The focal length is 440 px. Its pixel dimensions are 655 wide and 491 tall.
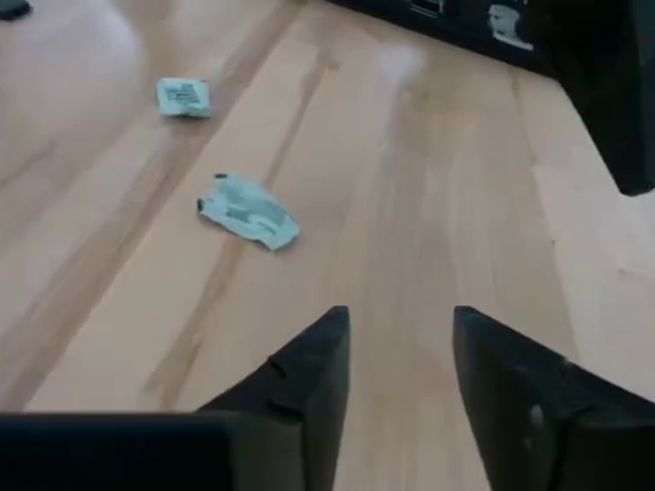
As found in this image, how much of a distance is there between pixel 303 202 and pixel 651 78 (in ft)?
0.58

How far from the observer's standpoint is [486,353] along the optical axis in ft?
0.27

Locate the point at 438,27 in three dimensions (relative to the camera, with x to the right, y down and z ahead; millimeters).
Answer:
(124, -241, 482)

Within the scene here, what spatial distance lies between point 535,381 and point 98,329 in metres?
0.17

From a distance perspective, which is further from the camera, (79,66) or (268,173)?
(79,66)

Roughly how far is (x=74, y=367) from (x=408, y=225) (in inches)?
7.18

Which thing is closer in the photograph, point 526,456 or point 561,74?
point 526,456

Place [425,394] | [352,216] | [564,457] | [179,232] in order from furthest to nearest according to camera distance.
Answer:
[352,216] > [179,232] > [425,394] > [564,457]

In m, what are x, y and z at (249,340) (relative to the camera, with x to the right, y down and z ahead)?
(-0.033, 0.041, 0.193)

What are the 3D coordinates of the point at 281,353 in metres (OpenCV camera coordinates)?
(-0.008, 0.019, 0.078)

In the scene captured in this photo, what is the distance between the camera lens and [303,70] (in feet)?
1.21

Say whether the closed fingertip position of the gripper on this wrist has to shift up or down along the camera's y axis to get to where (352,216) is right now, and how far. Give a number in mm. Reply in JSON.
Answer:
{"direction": "up", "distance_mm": 36}

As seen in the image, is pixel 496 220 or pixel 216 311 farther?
pixel 496 220

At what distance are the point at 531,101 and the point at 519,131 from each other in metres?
0.08

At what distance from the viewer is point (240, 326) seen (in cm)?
19.7

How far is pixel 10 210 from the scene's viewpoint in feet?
0.70

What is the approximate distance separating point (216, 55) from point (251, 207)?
0.18 m

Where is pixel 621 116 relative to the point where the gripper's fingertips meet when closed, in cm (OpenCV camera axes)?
(7.6, -6.0, 2.6)

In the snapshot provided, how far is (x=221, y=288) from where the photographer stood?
208mm

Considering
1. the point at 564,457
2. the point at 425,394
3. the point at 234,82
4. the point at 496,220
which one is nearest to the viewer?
the point at 564,457

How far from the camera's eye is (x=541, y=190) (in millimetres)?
329

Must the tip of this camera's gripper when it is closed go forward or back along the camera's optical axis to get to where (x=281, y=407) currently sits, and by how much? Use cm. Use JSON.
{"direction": "back", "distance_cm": 4.8}

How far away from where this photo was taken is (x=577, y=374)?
0.221ft

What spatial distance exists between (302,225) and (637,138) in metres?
0.16

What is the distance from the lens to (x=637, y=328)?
25.1cm

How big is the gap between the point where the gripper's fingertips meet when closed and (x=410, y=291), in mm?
126

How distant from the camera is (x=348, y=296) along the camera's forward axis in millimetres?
221
